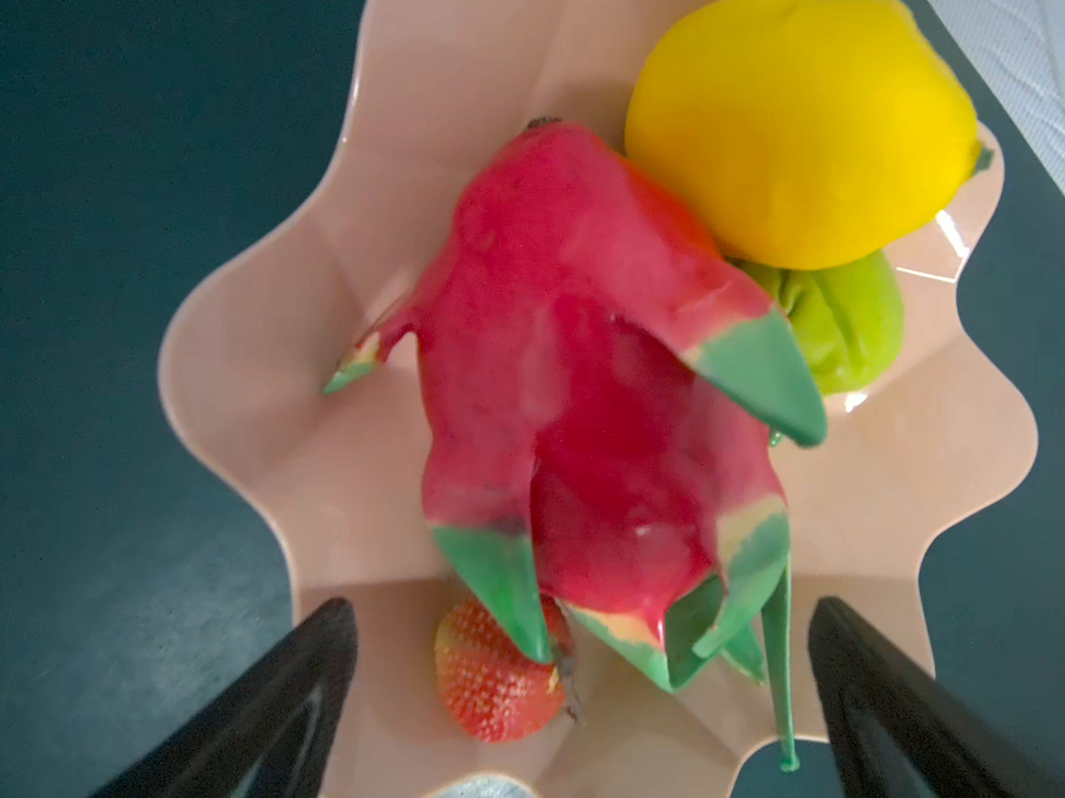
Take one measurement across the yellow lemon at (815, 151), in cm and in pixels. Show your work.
Real size: about 6.7 cm
Endpoints: (713, 2), (881, 247)
Size in the image = sqrt((881 - 713)^2 + (247 - 2)^2) = 297 px
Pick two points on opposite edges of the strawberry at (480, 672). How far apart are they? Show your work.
Real size: about 3.7 cm
Endpoints: (436, 636), (545, 725)
Size in the image = sqrt((545 - 436)^2 + (725 - 636)^2) = 141 px
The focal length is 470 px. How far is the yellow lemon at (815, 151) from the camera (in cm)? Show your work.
Distance from the camera = focal length * real size / size in the image = 470 * 6.7 / 297 = 10.6 cm
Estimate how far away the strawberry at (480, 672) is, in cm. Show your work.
Distance from the camera = focal length * real size / size in the image = 470 * 3.7 / 141 = 12.3 cm
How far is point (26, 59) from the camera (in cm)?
13.9
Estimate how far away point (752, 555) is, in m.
0.10
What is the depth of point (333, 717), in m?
0.09
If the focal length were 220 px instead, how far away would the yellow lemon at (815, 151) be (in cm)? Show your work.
Distance from the camera = focal length * real size / size in the image = 220 * 6.7 / 297 = 5.0 cm
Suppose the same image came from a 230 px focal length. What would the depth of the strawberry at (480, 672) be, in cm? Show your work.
Distance from the camera = focal length * real size / size in the image = 230 * 3.7 / 141 = 6.0 cm
